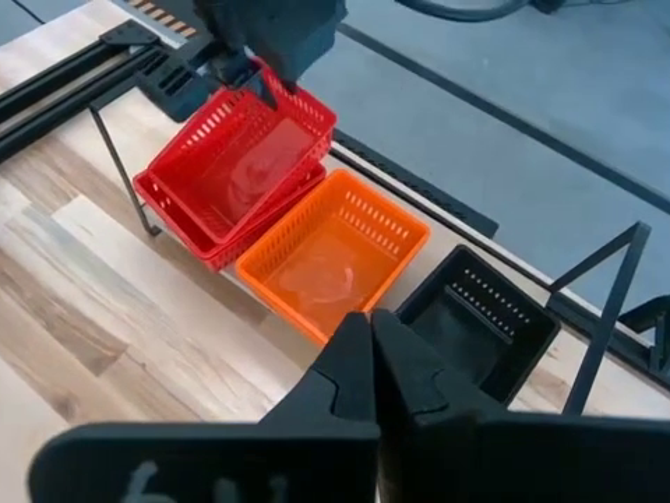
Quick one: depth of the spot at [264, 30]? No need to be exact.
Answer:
28 cm
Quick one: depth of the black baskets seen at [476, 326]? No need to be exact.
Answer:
45 cm
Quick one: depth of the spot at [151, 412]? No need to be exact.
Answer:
42 cm
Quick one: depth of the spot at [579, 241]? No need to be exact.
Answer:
173 cm
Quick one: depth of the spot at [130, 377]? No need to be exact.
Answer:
43 cm
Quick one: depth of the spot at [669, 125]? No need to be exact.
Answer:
218 cm
